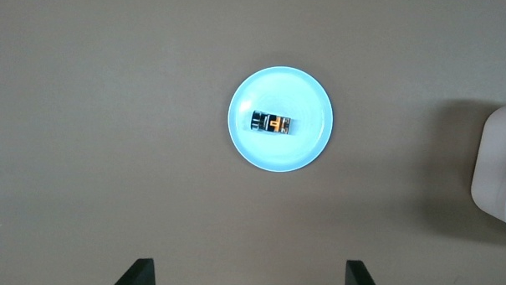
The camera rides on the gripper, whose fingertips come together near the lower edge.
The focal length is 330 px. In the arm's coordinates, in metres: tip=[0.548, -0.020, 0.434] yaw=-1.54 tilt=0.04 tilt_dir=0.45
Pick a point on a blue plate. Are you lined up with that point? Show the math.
Blue plate: pixel (309, 139)
Where the gripper would land: (268, 175)
Offset right in the image ≈ 0.076 m
Offset up in the image ≈ 0.065 m
Image right, in the arm's axes = (cos(yaw), sin(yaw)) = (cos(-1.54), sin(-1.54)) = (0.031, -1.000)
Image up, in the arm's axes = (-sin(yaw), cos(yaw)) = (1.000, 0.031)
Move = offset right · image right + offset up · image up = 0.076 · (0.031, -1.000) + 0.065 · (1.000, 0.031) = (0.067, -0.074) m
Target = tip + move = (0.548, -0.020) + (0.067, -0.074) = (0.615, -0.094) m
Distance to move = √(0.067² + (-0.074)²) = 0.100 m
Lined up (within 0.02 m)? 0.100 ≥ 0.02, so no
